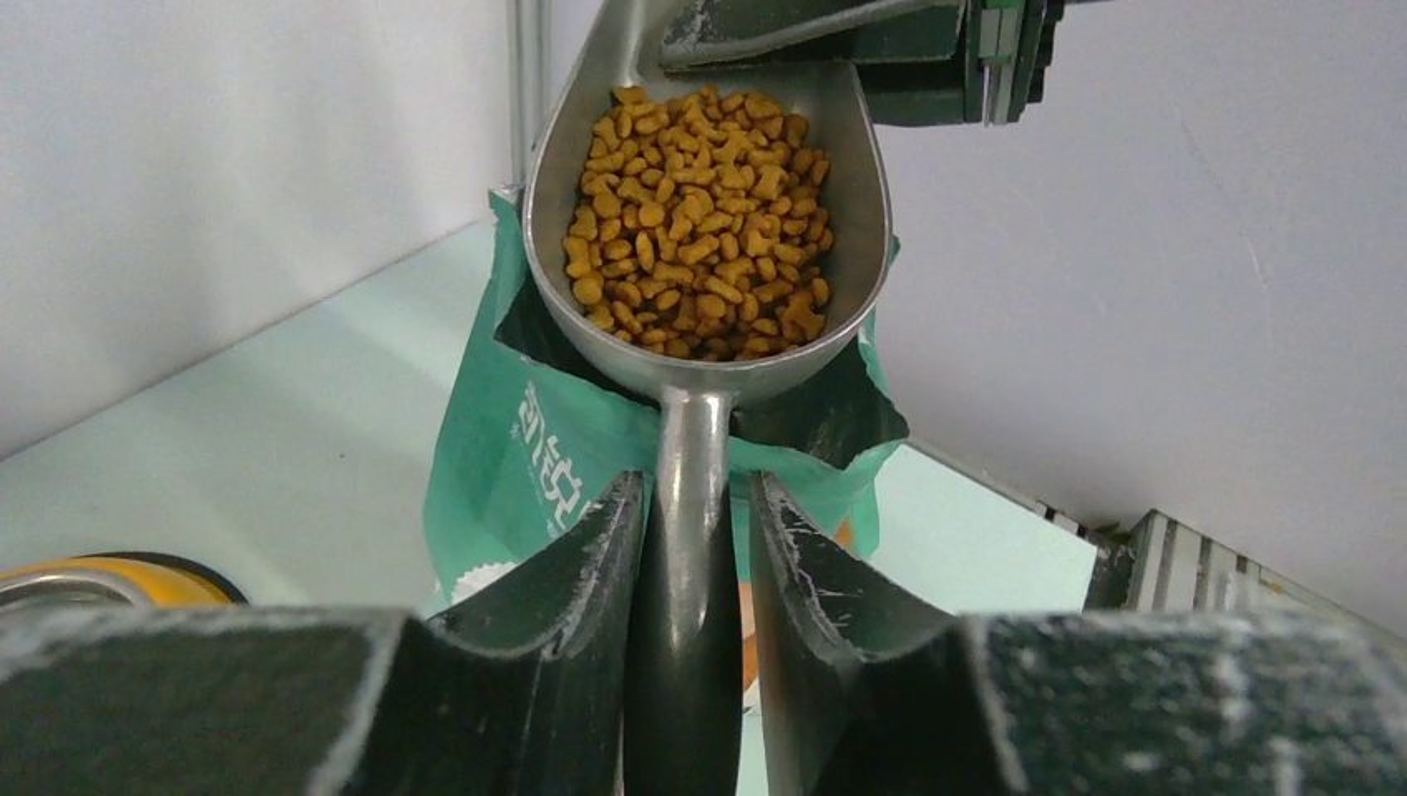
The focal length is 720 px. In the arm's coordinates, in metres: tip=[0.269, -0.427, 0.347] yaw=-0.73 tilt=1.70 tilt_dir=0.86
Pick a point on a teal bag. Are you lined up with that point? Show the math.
Teal bag: pixel (550, 427)
Spot straight below the gripper: (700, 490)
Offset right in the picture ≈ -0.036 m
Offset up in the picture ≈ 0.032 m
Picture right, in the arm's axes = (cos(yaw), sin(yaw)) = (cos(-0.73), sin(-0.73)) = (0.745, -0.667)
Picture up, in the arm's axes = (-sin(yaw), cos(yaw)) = (0.667, 0.745)
Move = offset right × picture right + offset up × picture up = -0.036 × (0.745, -0.667) + 0.032 × (0.667, 0.745) = (-0.005, 0.048) m
Goal = tip + move = (0.269, -0.427) + (-0.005, 0.048) = (0.264, -0.379) m
Distance to move = √((-0.005)² + 0.048²) = 0.048 m
Lined up (within 0.02 m)? 0.048 ≥ 0.02, so no
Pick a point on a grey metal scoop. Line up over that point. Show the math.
Grey metal scoop: pixel (686, 630)
Spot straight below the gripper: (700, 490)
Offset right in the picture ≈ -0.003 m
Offset up in the picture ≈ -0.037 m
Picture right, in the arm's axes = (cos(yaw), sin(yaw)) = (cos(-0.73), sin(-0.73)) = (0.745, -0.667)
Picture up, in the arm's axes = (-sin(yaw), cos(yaw)) = (0.667, 0.745)
Move = offset right × picture right + offset up × picture up = -0.003 × (0.745, -0.667) + (-0.037) × (0.667, 0.745) = (-0.027, -0.026) m
Goal = tip + move = (0.269, -0.427) + (-0.027, -0.026) = (0.242, -0.453) m
Distance to move = √((-0.027)² + (-0.026)²) = 0.037 m
Lined up to begin with (within 0.02 m)? 0.037 ≥ 0.02, so no
